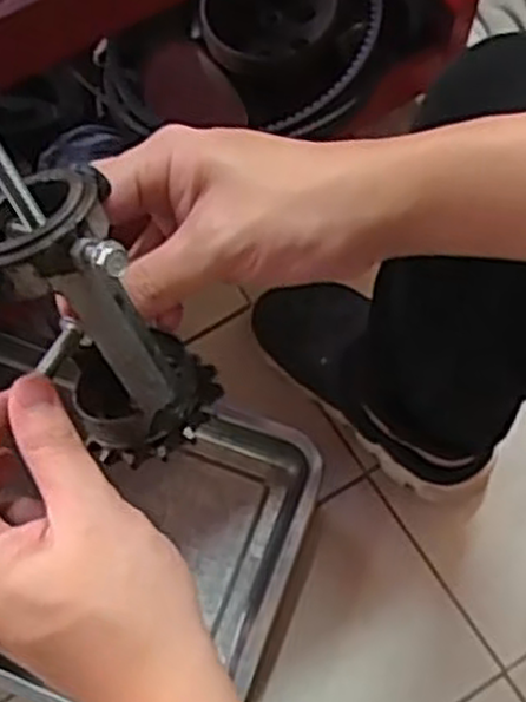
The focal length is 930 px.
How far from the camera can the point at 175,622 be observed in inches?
11.42

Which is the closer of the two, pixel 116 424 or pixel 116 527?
pixel 116 527

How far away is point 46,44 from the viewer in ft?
1.96

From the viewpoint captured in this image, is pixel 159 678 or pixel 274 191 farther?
pixel 274 191

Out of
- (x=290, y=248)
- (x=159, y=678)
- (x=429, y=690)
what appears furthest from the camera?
(x=429, y=690)

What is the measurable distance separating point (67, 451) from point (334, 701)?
21.89 inches

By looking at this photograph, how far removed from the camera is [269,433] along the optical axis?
2.706 ft

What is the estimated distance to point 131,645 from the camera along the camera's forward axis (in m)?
0.28

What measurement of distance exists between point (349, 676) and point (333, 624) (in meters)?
0.04

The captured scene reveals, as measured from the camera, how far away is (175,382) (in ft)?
1.12

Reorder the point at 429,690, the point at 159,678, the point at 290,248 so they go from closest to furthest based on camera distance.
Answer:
the point at 159,678 < the point at 290,248 < the point at 429,690

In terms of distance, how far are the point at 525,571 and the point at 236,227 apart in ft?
1.95

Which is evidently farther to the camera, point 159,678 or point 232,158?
point 232,158

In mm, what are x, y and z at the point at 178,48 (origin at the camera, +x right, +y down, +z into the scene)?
(-80, -286, 860)

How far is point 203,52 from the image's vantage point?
2.803 ft

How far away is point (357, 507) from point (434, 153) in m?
0.57

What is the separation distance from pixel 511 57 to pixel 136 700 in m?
0.32

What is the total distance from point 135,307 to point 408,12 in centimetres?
68.3

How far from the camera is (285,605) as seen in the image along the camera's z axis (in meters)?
0.81

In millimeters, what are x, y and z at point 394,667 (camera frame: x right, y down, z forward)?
(109, 265, 801)

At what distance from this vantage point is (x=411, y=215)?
32.6cm

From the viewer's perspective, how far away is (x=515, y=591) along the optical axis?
810mm

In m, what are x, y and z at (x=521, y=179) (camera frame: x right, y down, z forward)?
(0.088, -0.059, 0.321)
